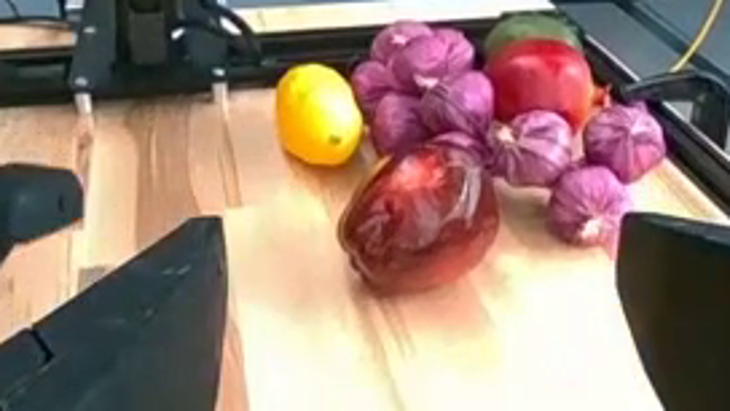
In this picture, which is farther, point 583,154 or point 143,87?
point 143,87

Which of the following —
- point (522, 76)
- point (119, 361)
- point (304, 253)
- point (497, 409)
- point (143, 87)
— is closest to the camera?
point (119, 361)

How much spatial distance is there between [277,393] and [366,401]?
0.043 metres

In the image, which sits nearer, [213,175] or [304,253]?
[304,253]

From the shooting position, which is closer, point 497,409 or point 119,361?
point 119,361

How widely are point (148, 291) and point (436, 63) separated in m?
0.524

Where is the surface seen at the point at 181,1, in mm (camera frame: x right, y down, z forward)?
(-151, -167, 691)

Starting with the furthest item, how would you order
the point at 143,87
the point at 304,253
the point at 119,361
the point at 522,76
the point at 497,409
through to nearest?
the point at 143,87, the point at 522,76, the point at 304,253, the point at 497,409, the point at 119,361

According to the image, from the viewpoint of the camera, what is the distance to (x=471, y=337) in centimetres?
47.0

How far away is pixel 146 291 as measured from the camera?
8.1 cm

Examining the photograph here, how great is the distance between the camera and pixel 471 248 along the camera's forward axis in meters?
0.485

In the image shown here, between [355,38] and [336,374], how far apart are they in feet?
1.305

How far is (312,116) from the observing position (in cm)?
58.6

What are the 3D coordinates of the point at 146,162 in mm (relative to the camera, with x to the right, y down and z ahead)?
(-154, -31, 608)

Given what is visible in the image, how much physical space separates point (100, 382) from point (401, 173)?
0.411 metres

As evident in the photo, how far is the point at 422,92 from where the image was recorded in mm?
579

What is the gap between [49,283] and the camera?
0.498 meters

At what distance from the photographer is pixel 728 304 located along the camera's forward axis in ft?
0.274

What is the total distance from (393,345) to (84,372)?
40.4 cm

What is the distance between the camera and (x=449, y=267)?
48.4 centimetres

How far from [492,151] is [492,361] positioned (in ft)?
0.476

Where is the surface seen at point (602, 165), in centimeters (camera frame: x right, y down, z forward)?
(14.7, -2.6, 54.0)

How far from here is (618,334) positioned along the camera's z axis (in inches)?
18.72
